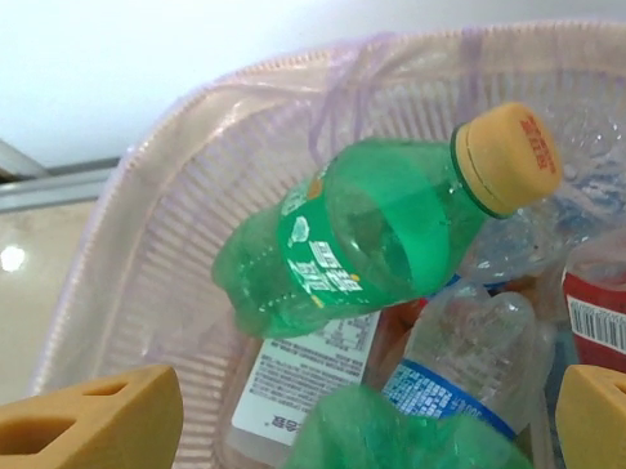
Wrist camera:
Q1. The bin @ (124, 287) and the blue label @ (430, 393): which one is farther from the gripper's fingertips?
Options: the bin | the blue label
A1. the bin

Q2. quick one: does the bin @ (124, 287) move right or left to get to the yellow cap @ (508, 159)?
Options: right | left
A2. right

Q3. depth check: moving the bin @ (124, 287) to the yellow cap @ (508, 159), does it go closer to the camera or farther from it?
Options: farther | closer
A3. closer

Q4. To reach the yellow cap @ (508, 159), which vertical direction in the picture must the bin @ (124, 287) travel?
Options: down | up
A4. up

